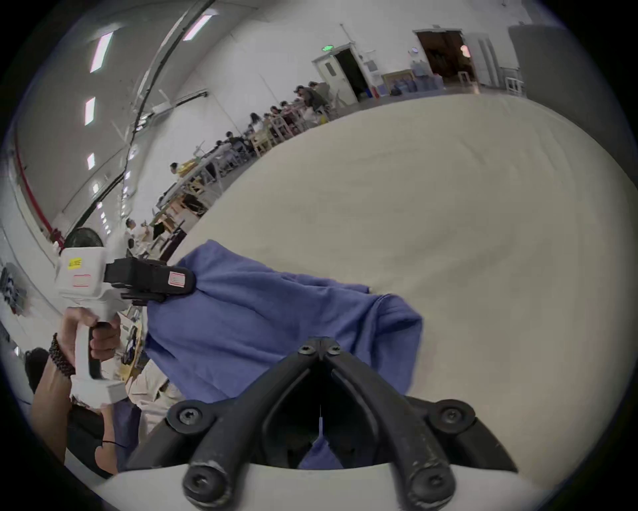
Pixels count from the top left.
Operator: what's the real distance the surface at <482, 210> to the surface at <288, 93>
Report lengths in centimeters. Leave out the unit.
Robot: 768.6
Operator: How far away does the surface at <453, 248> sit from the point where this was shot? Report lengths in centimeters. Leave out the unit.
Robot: 18.3
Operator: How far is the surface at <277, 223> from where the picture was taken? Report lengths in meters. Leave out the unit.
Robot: 0.407
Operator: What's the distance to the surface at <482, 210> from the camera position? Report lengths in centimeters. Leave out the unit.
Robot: 18.7
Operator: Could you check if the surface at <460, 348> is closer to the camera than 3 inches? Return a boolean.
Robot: false
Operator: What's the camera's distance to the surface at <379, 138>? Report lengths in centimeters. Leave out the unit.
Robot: 49.4
